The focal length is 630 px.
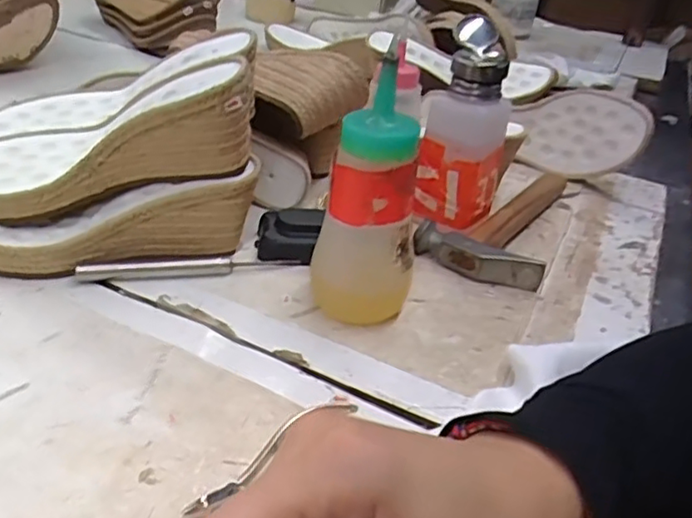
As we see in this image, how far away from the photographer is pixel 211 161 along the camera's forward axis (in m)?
0.408

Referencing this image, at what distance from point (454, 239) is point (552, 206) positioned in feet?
0.518

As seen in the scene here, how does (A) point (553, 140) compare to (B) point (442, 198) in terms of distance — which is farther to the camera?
(A) point (553, 140)

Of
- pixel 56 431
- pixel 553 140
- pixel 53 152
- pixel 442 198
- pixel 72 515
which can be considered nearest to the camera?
pixel 72 515

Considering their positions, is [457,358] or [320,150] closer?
[457,358]

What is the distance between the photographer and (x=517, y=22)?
1.115 m

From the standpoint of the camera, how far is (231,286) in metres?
0.426

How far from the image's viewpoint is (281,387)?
34.8 cm

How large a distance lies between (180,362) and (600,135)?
459 mm

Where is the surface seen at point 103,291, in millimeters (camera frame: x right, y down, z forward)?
(-157, 21, 402)

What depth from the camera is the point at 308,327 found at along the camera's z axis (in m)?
0.394

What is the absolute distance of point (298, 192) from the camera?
514 millimetres

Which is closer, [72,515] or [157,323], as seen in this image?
[72,515]

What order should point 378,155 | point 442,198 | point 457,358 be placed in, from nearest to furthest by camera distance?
point 378,155
point 457,358
point 442,198

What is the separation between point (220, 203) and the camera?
0.417 metres

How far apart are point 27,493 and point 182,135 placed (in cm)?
22.2

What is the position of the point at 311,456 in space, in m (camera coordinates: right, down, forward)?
(-0.009, 0.052, 0.165)

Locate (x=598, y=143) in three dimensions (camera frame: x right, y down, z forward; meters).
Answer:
(0.239, -0.110, 0.617)

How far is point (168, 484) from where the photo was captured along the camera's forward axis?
28.2 centimetres

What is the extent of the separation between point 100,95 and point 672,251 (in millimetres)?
515

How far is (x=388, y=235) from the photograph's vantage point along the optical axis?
37.4 cm

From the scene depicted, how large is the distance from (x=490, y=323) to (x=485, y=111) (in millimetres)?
154

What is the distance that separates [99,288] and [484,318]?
25.5 cm
